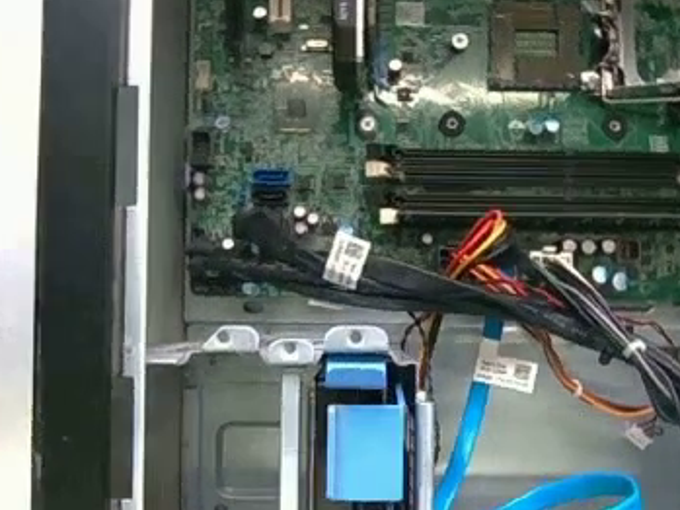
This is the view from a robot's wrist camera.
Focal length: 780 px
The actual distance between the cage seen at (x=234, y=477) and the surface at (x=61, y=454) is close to 17.8 cm.
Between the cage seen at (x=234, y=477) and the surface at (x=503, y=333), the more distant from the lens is the cage seen at (x=234, y=477).
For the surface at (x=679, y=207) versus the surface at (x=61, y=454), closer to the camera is the surface at (x=61, y=454).
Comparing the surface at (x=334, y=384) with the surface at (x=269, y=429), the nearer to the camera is the surface at (x=334, y=384).
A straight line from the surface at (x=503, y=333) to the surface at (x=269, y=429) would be 12.2 cm long.
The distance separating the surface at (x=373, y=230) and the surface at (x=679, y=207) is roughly 13.7 cm.
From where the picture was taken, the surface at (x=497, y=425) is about 36.5 cm away.
